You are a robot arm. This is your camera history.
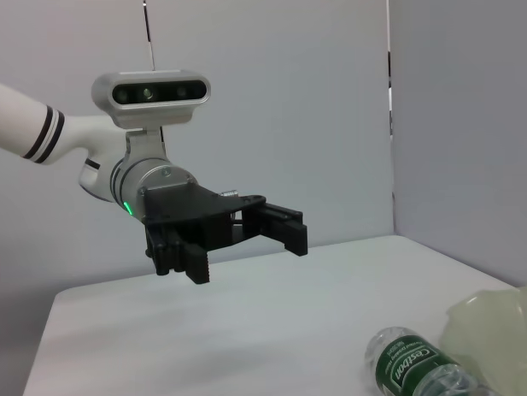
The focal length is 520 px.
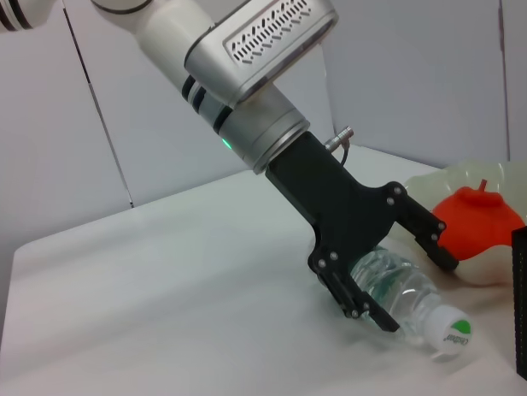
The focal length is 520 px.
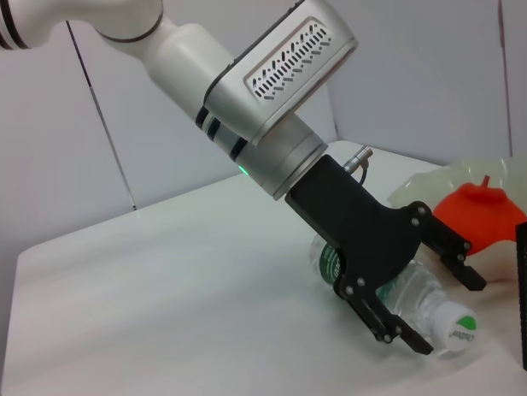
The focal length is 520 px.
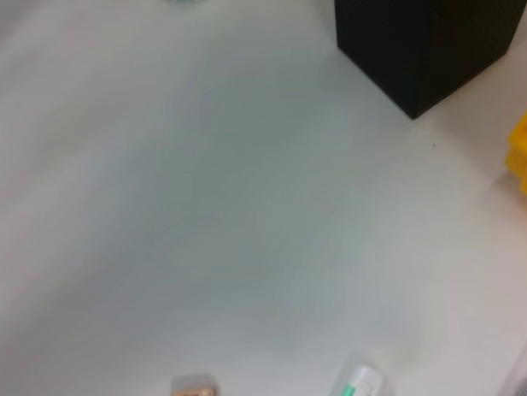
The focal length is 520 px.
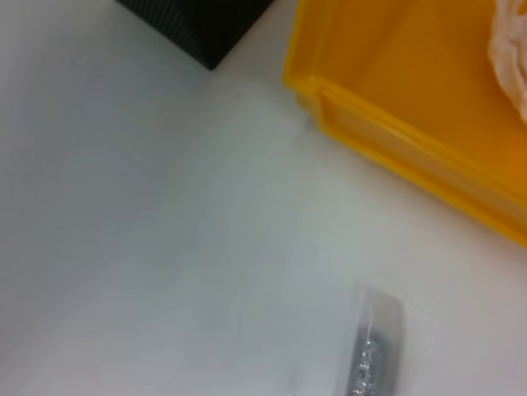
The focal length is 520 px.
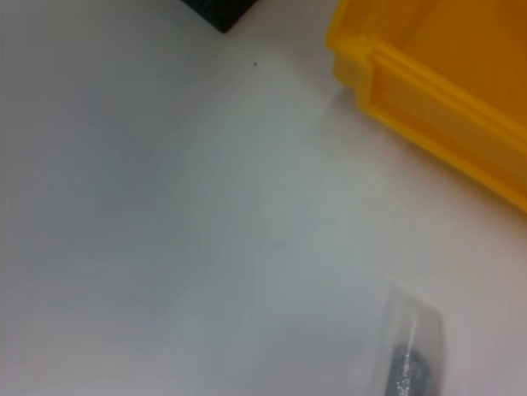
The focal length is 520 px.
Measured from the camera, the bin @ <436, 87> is 0.151 m away.
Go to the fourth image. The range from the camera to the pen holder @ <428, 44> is 0.236 m.
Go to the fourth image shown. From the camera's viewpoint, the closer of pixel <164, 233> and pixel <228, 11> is pixel <164, 233>.
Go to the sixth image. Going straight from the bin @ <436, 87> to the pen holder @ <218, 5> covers 0.100 m.
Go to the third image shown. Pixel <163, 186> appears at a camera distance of 0.906 m.
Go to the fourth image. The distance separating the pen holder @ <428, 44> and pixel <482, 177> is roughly 0.083 m.
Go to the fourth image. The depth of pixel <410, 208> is 0.278 m.
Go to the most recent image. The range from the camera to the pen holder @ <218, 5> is 0.208 m.
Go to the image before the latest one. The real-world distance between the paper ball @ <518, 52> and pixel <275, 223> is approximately 0.130 m.
